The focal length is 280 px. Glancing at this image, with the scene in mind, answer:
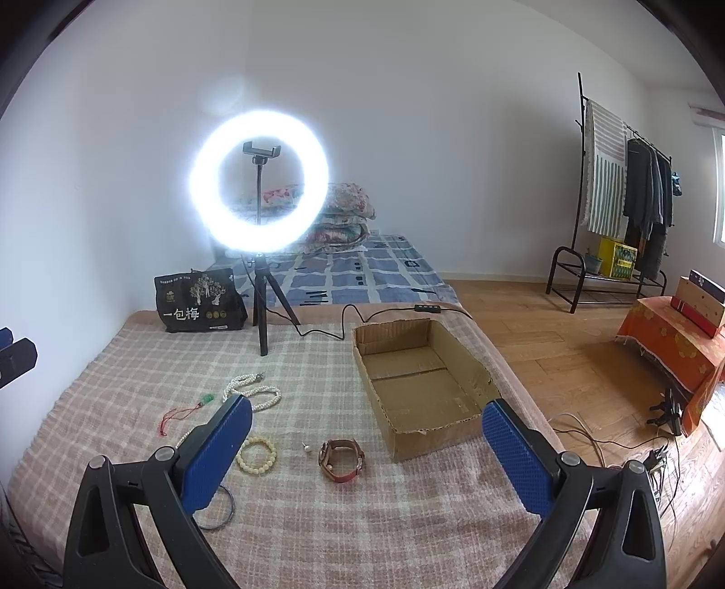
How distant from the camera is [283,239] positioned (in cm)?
50.0

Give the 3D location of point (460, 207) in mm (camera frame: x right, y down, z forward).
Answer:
(628, -706, 1666)

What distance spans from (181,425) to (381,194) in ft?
5.325

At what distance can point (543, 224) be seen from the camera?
170.4cm

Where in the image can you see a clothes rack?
(625, 190)

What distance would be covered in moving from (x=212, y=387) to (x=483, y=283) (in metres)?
1.820

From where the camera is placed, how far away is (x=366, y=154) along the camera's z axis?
1500mm

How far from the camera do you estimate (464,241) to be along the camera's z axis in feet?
5.827

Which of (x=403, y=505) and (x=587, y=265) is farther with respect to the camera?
(x=587, y=265)

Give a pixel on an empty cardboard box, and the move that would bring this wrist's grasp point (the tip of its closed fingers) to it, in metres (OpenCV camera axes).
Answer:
(422, 381), offset (0.098, 0.078, 0.334)

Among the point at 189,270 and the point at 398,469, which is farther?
the point at 189,270

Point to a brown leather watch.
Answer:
[341, 460]

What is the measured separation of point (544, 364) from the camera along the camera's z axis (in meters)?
1.013

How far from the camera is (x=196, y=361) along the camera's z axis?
50.0 cm

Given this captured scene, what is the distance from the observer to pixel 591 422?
687 millimetres

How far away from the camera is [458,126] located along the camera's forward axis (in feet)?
4.621

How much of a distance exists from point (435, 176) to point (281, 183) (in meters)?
0.960

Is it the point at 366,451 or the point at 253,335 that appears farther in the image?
the point at 253,335

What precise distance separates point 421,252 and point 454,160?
0.664 m

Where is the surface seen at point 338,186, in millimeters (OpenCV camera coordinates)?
(-119, -580, 1168)

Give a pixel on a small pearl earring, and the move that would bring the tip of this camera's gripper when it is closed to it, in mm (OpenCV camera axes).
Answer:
[307,449], offset (-76, 143, 207)
